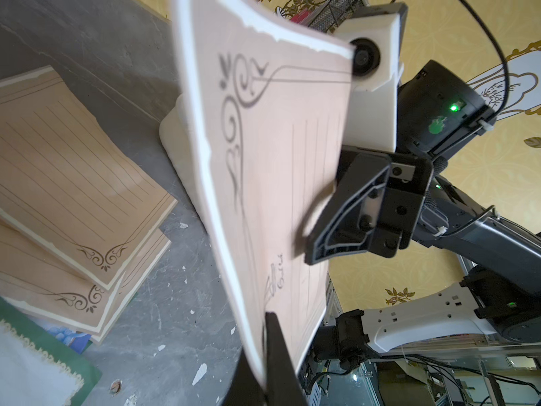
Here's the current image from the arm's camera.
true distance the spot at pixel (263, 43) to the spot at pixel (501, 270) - 34.1 cm
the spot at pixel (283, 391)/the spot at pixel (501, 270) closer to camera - the spot at pixel (283, 391)
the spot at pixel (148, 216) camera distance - 26.3 cm
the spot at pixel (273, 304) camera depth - 9.9 cm
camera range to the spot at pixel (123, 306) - 22.8 cm
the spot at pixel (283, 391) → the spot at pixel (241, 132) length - 6.4 cm
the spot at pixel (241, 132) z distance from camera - 6.0 cm
